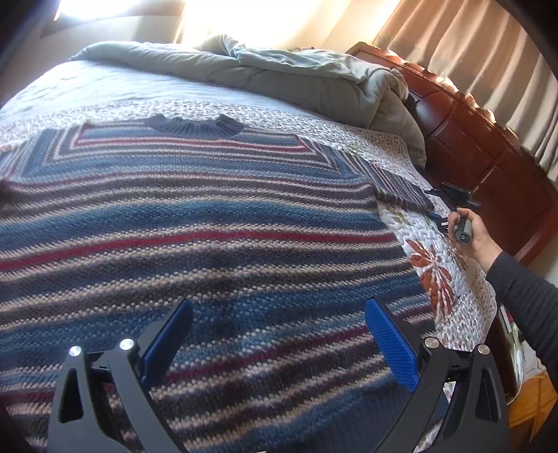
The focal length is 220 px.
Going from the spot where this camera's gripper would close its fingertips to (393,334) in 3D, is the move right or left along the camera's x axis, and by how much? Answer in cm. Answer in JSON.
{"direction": "right", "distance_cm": 5.4}

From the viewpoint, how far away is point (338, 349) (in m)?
0.154

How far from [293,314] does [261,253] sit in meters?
0.058

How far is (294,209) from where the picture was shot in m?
0.241

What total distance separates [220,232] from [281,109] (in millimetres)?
549

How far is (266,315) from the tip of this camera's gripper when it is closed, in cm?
2.9

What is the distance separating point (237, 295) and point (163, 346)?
0.080 metres

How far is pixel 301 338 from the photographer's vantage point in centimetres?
14.8

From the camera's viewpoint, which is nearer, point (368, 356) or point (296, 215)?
point (368, 356)

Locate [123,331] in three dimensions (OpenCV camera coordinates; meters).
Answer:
(-0.098, 0.060, 0.100)

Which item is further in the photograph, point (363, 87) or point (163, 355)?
point (363, 87)

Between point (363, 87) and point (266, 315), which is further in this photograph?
point (363, 87)

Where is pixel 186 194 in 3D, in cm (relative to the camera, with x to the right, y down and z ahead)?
(-9.1, -4.2, 19.5)

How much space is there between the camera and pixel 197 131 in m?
0.304

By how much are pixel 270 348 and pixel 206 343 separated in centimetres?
4.4

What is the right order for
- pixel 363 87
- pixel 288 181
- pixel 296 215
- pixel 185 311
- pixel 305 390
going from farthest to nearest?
pixel 363 87, pixel 288 181, pixel 296 215, pixel 305 390, pixel 185 311

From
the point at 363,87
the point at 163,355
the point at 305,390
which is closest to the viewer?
the point at 163,355

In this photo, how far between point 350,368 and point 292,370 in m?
0.055

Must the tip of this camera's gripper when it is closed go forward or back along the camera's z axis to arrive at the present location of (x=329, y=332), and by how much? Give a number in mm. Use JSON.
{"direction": "forward", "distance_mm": 30}

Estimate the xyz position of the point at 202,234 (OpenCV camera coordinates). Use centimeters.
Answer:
(-6.3, -0.3, 17.2)

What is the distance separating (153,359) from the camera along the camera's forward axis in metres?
0.065

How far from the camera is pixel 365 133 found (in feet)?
2.277

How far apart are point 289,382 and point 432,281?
293 mm

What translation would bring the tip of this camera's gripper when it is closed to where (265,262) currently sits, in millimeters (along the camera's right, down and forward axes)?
(-10, -13, 47)

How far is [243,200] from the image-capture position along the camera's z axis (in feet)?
0.722

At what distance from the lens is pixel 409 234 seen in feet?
1.113

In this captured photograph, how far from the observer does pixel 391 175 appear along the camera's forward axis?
0.517 metres
